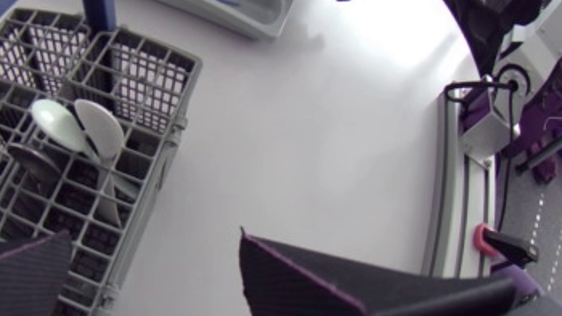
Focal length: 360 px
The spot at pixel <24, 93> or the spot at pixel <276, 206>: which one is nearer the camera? Closer: the spot at pixel <24, 93>
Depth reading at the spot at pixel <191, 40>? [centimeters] Approximately 38.3 cm.
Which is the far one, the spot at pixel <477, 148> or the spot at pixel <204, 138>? I'd go with the spot at pixel <477, 148>.
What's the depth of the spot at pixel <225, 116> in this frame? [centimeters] It's 35.4 cm away.
